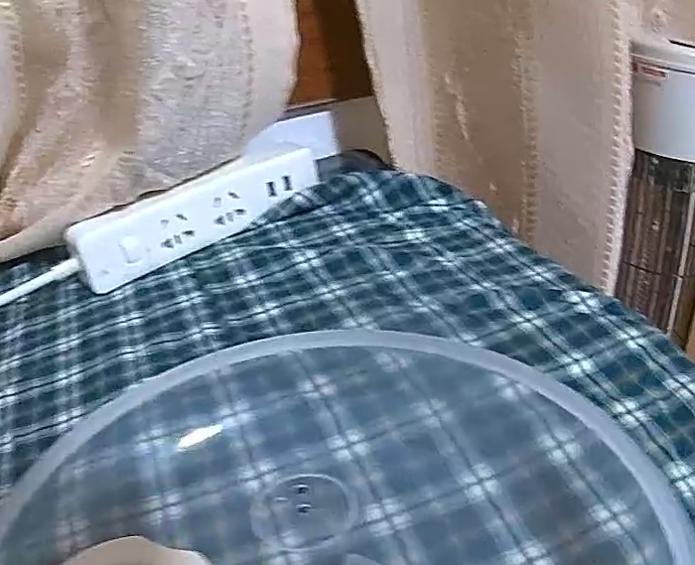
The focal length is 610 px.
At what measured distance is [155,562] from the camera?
16.5 cm

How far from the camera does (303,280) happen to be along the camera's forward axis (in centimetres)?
36.1

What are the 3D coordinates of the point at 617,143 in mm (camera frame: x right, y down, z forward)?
(217, -121, 452)

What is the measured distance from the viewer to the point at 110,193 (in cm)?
37.2

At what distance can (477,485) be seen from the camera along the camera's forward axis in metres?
0.214

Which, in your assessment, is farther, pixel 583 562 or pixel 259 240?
pixel 259 240

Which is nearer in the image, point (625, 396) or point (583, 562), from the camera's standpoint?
point (583, 562)

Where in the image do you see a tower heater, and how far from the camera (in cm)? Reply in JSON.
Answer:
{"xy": [672, 188], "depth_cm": 51.7}

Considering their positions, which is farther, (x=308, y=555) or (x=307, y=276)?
(x=307, y=276)

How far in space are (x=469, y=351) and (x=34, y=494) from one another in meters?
0.168

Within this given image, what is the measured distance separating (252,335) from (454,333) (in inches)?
4.06

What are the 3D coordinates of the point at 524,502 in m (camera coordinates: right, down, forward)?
(0.066, 0.075, 0.205)

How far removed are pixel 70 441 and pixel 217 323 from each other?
133 mm

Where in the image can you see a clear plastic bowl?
(558, 436)

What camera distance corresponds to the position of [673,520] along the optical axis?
15.5 cm

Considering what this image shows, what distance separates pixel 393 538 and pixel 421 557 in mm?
13

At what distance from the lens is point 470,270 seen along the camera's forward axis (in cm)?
35.3

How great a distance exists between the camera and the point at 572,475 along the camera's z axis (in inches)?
8.40

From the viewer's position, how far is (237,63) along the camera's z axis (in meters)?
0.367
